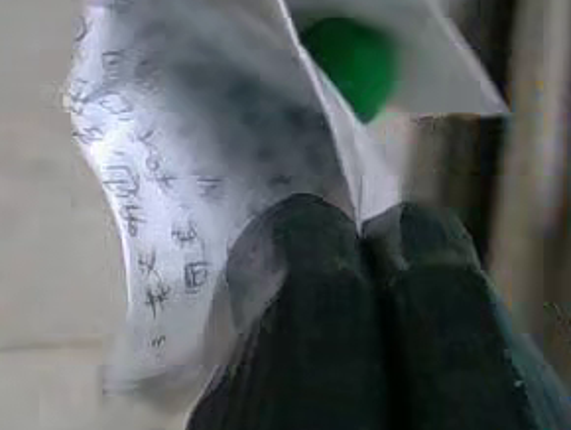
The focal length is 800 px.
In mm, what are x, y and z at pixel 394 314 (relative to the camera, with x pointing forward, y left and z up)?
(71, -9, -9)

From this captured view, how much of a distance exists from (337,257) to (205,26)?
0.060 m

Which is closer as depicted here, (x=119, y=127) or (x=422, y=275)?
(x=422, y=275)

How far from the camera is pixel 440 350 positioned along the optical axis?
0.064m

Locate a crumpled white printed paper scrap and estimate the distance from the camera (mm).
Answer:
[203, 131], 127 mm

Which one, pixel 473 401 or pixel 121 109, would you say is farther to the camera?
pixel 121 109

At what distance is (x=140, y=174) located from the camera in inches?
5.08

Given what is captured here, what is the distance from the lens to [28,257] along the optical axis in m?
0.798

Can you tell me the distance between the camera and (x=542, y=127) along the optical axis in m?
0.429

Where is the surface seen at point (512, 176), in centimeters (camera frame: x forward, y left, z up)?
(48.7, -13.7, 2.3)

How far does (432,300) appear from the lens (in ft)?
0.227

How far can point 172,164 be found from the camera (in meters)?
0.129

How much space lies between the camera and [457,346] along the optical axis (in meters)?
0.064

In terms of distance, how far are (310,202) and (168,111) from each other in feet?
0.138

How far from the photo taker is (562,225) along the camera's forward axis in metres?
0.403

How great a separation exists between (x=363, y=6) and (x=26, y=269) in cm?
72.7

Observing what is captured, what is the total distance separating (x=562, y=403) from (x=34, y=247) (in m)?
0.786

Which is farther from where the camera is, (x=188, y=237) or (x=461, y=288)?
(x=188, y=237)
